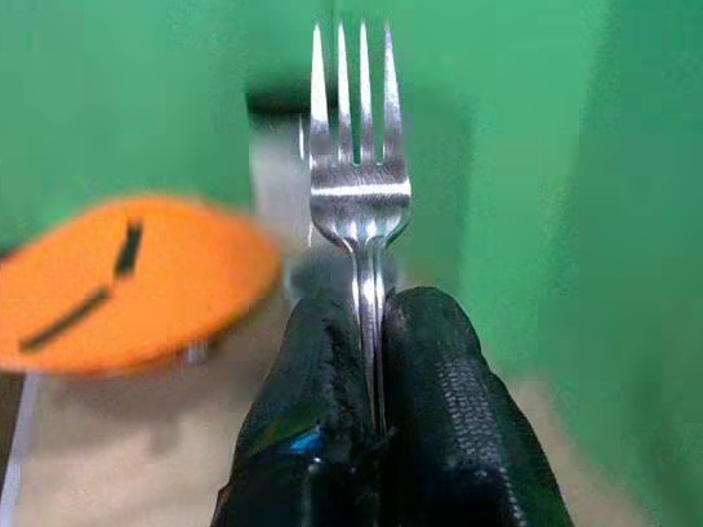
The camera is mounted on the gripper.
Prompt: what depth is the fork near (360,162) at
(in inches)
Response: 4.8 inches

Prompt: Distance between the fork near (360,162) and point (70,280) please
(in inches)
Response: 14.3 inches

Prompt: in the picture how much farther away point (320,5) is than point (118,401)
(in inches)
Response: 5.8 inches

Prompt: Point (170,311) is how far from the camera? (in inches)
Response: 14.5 inches

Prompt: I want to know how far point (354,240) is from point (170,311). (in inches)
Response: 11.5 inches

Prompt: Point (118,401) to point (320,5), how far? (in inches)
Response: 16.1 inches

